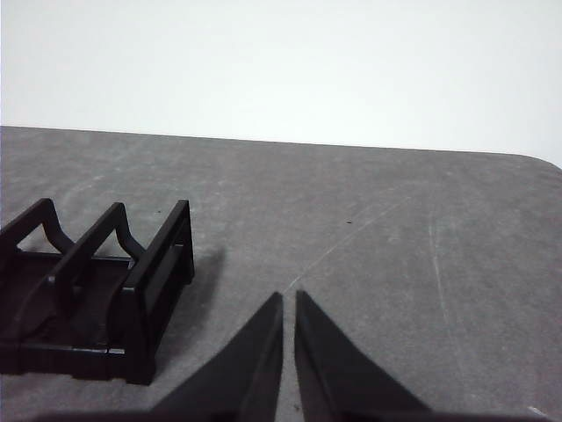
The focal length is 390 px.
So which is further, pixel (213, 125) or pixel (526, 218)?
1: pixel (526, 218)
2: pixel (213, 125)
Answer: 2
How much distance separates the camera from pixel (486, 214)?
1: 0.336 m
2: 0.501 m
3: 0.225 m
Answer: 2
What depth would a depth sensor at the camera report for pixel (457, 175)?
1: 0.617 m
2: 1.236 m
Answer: 1
